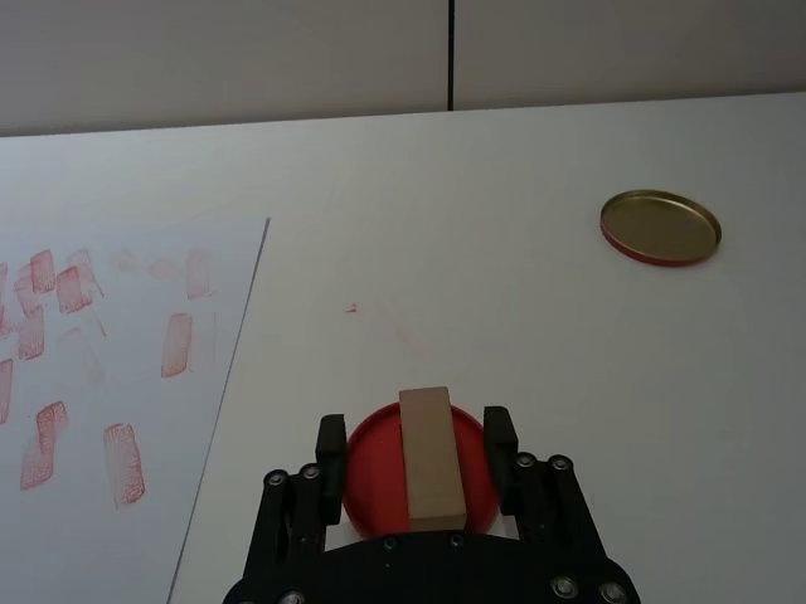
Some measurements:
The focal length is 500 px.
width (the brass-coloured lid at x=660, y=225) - 7 centimetres
